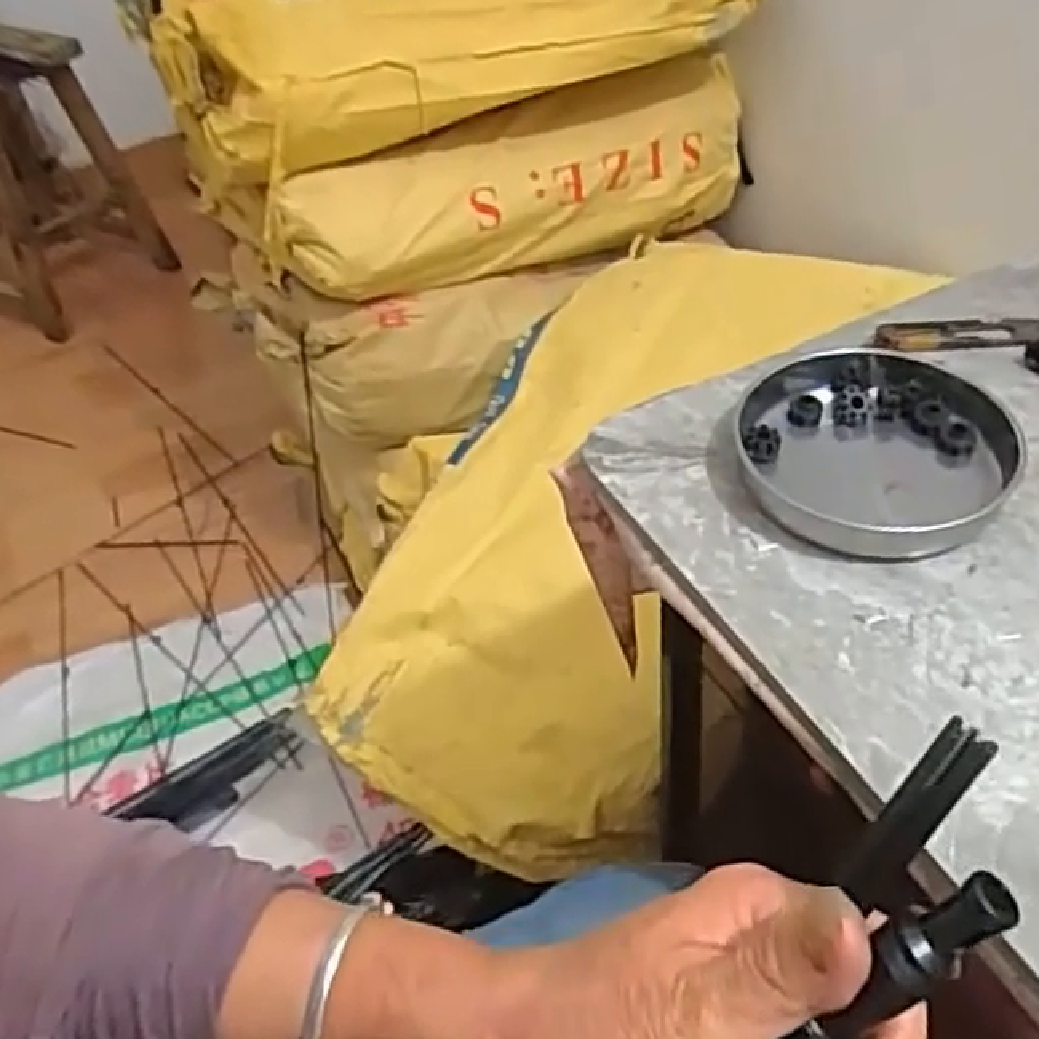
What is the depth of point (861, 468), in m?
0.52
